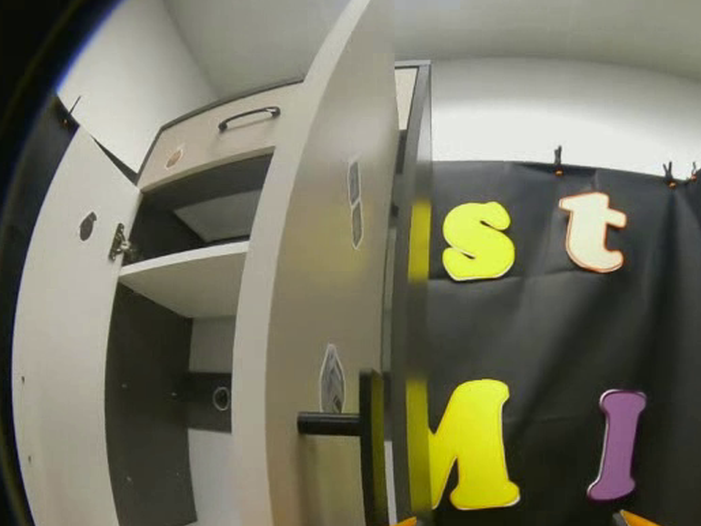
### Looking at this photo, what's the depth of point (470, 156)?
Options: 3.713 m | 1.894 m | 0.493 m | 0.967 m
0.967 m

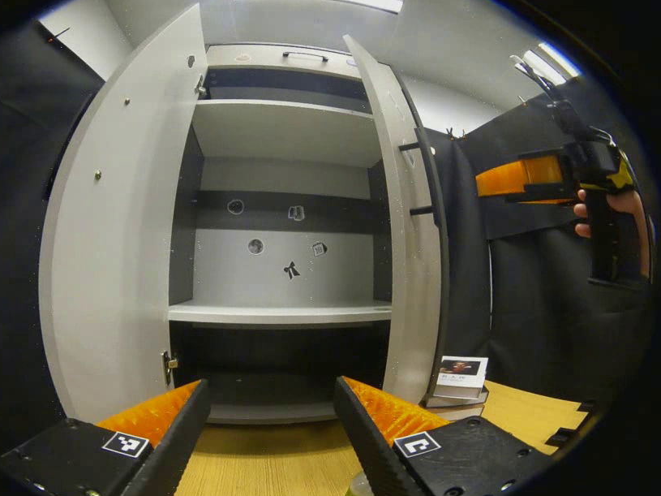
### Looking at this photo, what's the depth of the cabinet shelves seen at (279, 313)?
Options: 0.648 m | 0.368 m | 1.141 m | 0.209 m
0.368 m

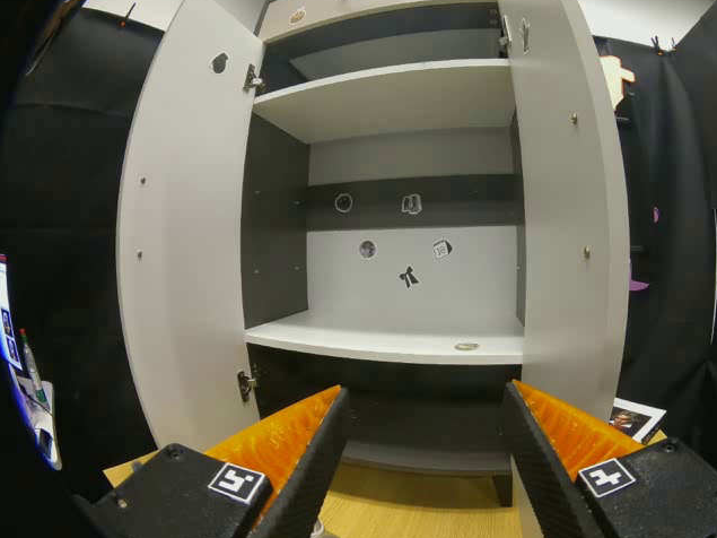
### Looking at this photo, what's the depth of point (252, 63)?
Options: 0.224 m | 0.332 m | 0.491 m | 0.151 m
0.491 m

